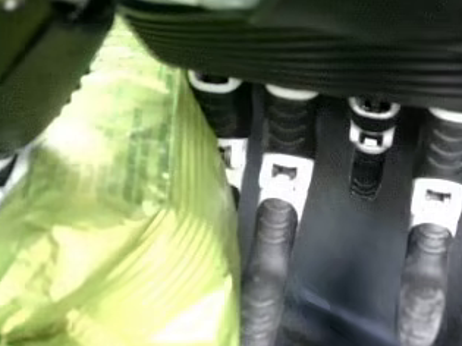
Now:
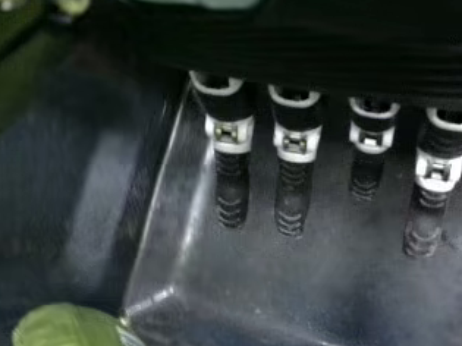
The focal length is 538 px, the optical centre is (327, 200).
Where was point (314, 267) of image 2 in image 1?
[310, 230]
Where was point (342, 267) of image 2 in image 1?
[334, 233]
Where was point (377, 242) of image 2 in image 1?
[368, 216]
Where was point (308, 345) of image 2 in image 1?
[294, 297]
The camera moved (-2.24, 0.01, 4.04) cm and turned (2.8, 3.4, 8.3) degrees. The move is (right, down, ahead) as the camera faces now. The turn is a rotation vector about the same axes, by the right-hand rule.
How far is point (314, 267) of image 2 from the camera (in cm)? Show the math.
Same point in image 1: (310, 230)
Lens distortion: small
With the camera's turn undone = (310, 230) rotated by (-2.8, -3.4, -8.3) degrees = (284, 261)
Disparity in x = 284 - 314 = -30 px
Pixels from centre = 284 - 327 = -43 px
Depth = (focal length × move right - pixels from centre × move ahead) / disparity = (538 × (-2.24) - (-43) × 4.04) / (-30) = (-1205.12 - (-173.72)) / (-30) = -1031.4 / (-30) = 34.4 cm
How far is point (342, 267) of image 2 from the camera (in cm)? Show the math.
Same point in image 1: (334, 233)
Lens distortion: small
With the camera's turn undone = (334, 233) rotated by (-2.8, -3.4, -8.3) degrees = (309, 260)
Disparity in x = 309 - 342 = -33 px
Pixels from centre = 309 - 327 = -18 px
Depth = (focal length × move right - pixels from centre × move ahead) / disparity = (538 × (-2.24) - (-18) × 4.04) / (-33) = (-1205.12 - (-72.72)) / (-33) = -1132.4 / (-33) = 34.3 cm
